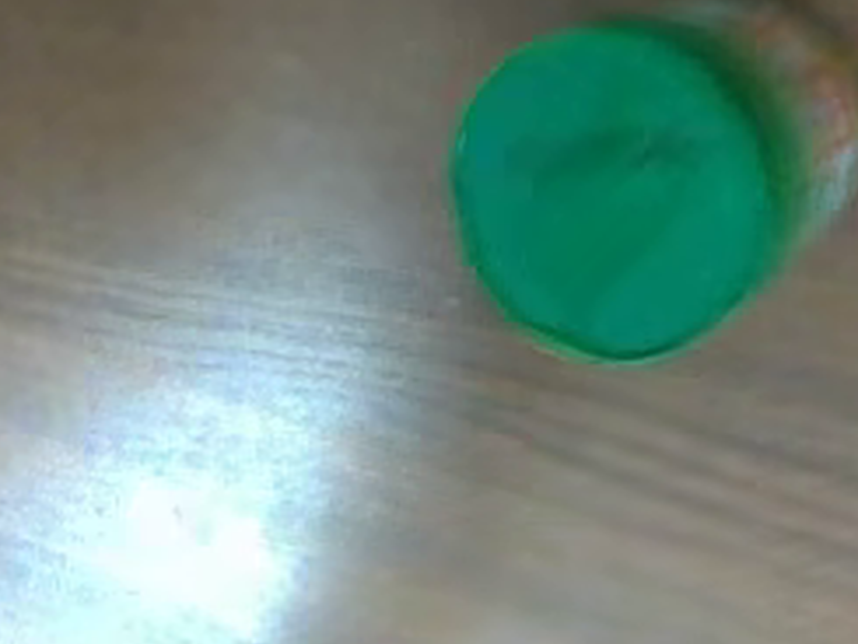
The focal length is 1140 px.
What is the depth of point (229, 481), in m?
0.411
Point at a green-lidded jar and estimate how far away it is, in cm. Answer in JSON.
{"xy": [667, 131], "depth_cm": 20.5}
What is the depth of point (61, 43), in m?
0.409
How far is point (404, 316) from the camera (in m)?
0.355
